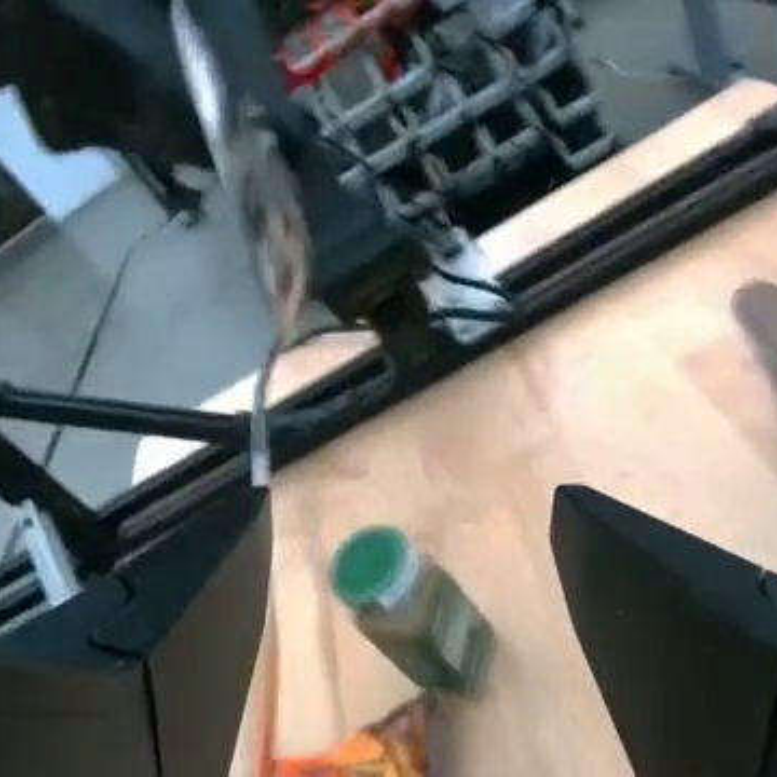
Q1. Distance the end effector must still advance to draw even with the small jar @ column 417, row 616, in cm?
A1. 18.3 centimeters ahead.

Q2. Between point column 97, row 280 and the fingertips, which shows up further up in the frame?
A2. Point column 97, row 280 is further up in the frame.

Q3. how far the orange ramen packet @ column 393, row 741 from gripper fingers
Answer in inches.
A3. Something like 12.5 inches.

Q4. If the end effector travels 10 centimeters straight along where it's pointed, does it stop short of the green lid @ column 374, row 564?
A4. Yep.

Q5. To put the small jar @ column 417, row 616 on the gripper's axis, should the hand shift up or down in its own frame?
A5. Shift down.

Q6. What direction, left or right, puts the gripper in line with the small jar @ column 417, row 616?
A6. Pretty sure it's right.

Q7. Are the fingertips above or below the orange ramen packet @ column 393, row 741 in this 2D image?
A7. The fingertips appear above the orange ramen packet @ column 393, row 741 in the 2D image.

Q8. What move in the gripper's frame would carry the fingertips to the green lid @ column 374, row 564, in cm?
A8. Shift 0.5 centimeters to the right, 14.3 centimeters down and 19.4 centimeters forward.

